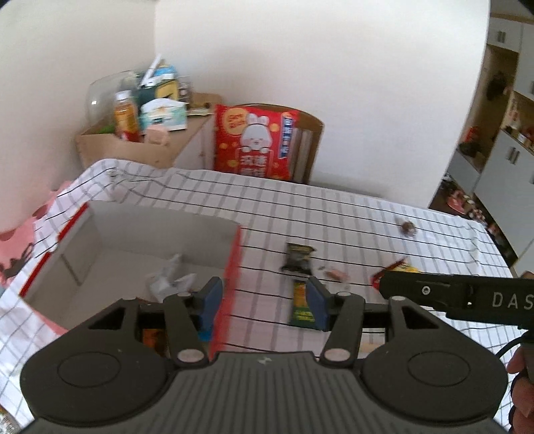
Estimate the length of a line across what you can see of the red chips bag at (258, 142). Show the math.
True size ≈ 32.5 cm
Edges: (215, 140), (289, 145)
Size in the image = √((289 - 215)² + (145 - 140)²) = 74 px
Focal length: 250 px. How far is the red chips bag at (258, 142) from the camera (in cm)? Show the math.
Depth = focal length × true size / size in the image = 250 × 32.5 / 74 = 109.8 cm
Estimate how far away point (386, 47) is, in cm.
80.8
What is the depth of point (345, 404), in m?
0.04
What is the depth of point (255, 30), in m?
0.84
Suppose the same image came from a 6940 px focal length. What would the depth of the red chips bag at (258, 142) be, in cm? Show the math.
Depth = focal length × true size / size in the image = 6940 × 32.5 / 74 = 3048.0 cm
